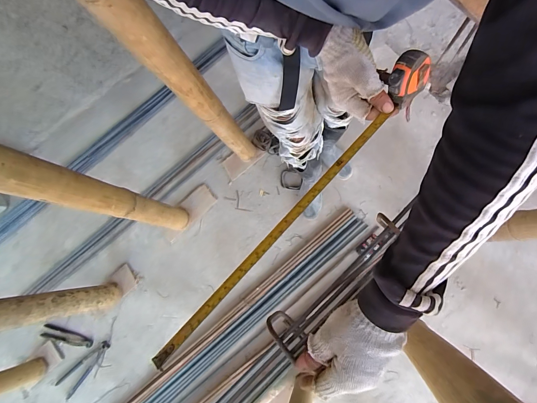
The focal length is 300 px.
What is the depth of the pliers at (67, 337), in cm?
121.3
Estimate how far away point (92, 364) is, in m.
1.204
